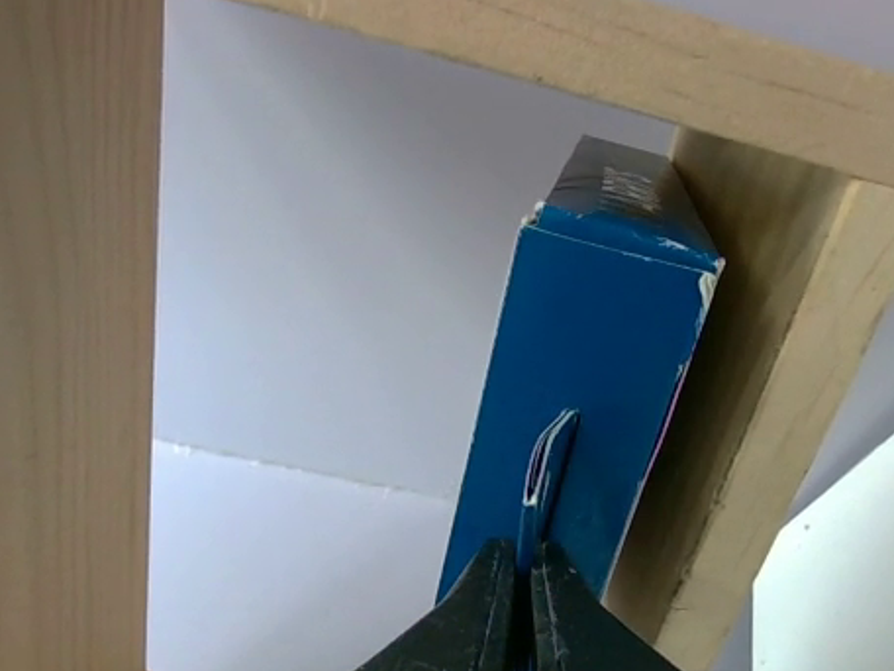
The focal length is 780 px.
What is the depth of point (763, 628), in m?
0.606
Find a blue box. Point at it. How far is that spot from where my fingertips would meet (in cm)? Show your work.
Where the fingertips would meet: pixel (510, 548), depth ≈ 14.9 cm
Blue box: pixel (618, 265), depth ≈ 12.4 cm
Ahead = object depth - fingertip depth = 12.4 - 14.9 = -2.5 cm
Right of the fingertips ≈ 1.8 cm
Down from the fingertips ≈ -4.8 cm
Distance = √(ahead² + right² + down²) = √((-2.5)² + 1.8² + (-4.8)²) = 5.7 cm
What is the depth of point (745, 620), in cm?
65.9
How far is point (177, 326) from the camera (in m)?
0.531
